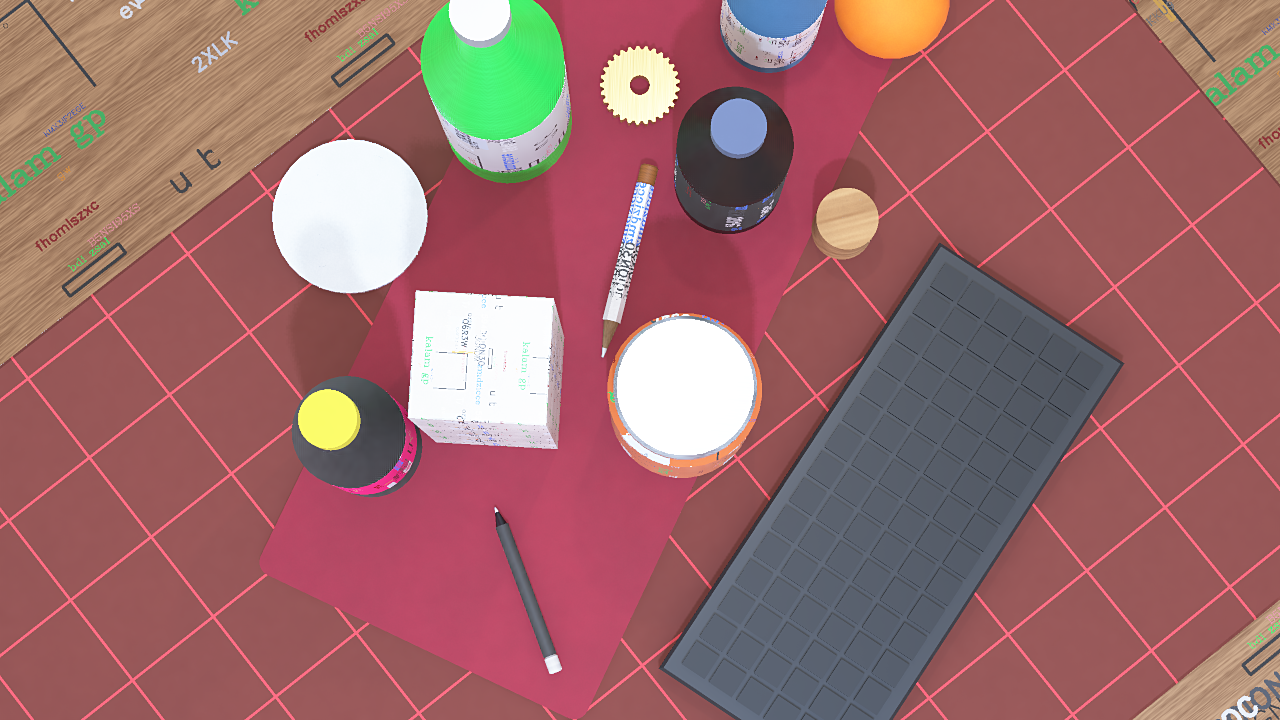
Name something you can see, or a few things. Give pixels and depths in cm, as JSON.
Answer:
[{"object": "box", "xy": [486, 369], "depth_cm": 143.5}, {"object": "pen", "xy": [527, 594], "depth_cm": 161.9}]

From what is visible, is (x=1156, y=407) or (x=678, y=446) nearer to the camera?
(x=678, y=446)

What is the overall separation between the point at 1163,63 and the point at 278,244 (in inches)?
21.28

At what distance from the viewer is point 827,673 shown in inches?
63.43

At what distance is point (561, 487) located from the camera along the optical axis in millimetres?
1633

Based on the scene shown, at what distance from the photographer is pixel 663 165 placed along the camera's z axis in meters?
1.651

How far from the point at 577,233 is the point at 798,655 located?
0.925 ft

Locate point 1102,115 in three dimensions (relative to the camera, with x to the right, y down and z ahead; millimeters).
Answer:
(277, -146, 1656)

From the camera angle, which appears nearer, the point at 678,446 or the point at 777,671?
the point at 678,446

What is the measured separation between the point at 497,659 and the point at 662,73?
361 mm

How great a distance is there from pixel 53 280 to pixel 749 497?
105.6 cm

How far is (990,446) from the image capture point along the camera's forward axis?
1.620 metres

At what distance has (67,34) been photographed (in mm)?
2515

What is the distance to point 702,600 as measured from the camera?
1629mm

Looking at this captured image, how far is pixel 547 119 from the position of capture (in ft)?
4.946

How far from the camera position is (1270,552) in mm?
1632

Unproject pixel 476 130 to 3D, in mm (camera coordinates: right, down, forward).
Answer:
(-87, -123, 1477)
